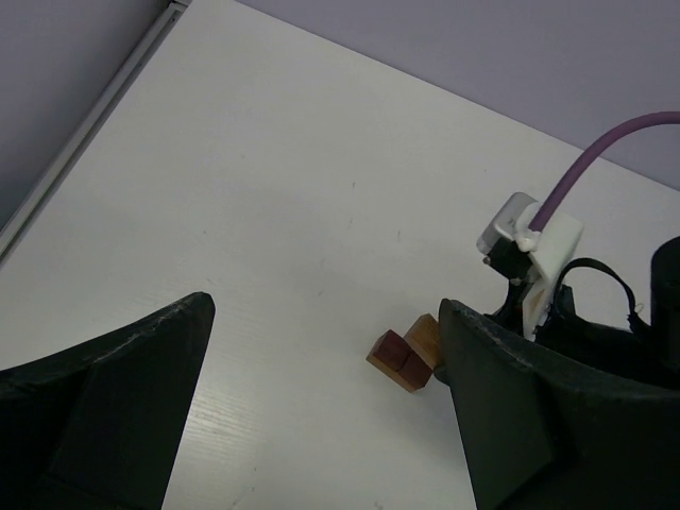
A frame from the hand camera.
pixel column 150, row 368 camera distance (m) = 0.104
depth to pixel column 135, row 63 (m) = 0.525
sensor-to-pixel column 406, row 338 distance (m) = 0.373
lens-to-pixel column 459, row 116 distance (m) = 0.662
more remote of pixel column 19, row 174 and pixel column 275, row 85 = pixel column 275, row 85
range to pixel column 225, row 43 (m) = 0.576
pixel column 406, row 338–pixel column 225, row 43 distance (m) = 0.476
